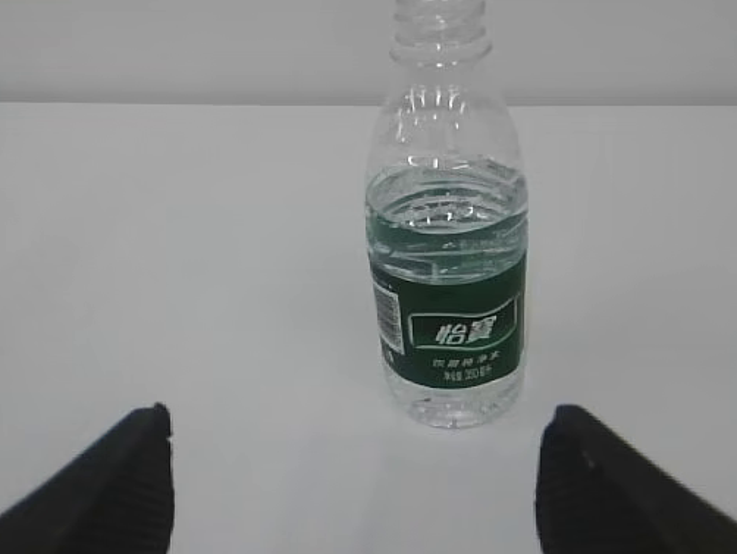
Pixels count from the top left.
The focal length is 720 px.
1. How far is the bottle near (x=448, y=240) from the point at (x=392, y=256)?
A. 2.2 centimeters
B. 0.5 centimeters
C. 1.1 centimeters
A. 2.2 centimeters
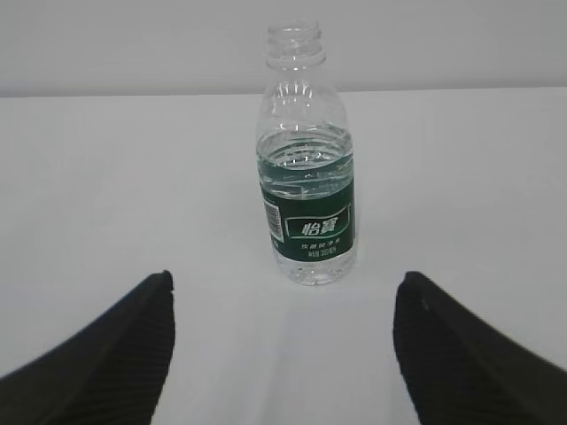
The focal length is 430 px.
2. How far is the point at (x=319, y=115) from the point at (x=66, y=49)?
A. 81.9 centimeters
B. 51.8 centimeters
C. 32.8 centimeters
B. 51.8 centimeters
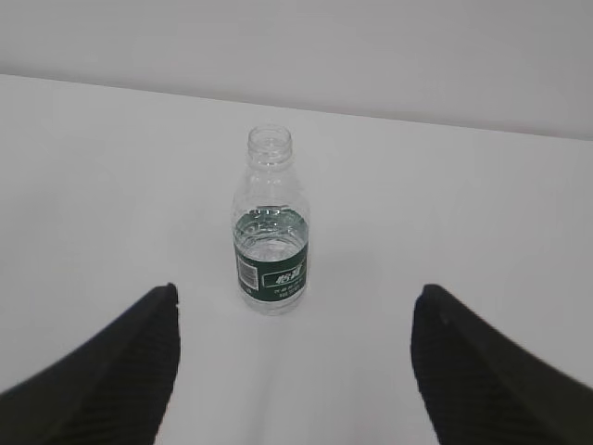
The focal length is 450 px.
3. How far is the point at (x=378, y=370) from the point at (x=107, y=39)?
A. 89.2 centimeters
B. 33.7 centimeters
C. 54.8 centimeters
C. 54.8 centimeters
